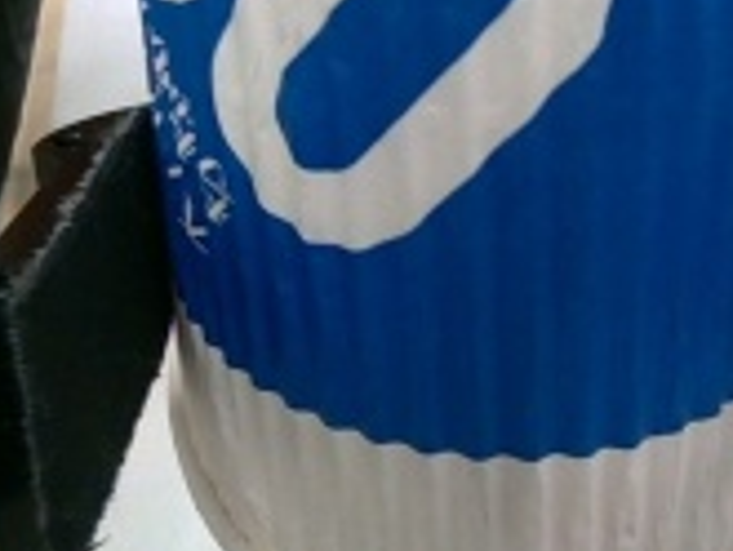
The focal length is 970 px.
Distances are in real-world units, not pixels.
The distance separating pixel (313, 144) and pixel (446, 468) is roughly 3 cm.
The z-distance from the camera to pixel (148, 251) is 10 cm.
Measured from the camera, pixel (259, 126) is 8 cm away.
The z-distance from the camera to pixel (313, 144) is 8 cm.
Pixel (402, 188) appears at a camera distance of 8 cm.
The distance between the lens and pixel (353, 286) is 8 cm.
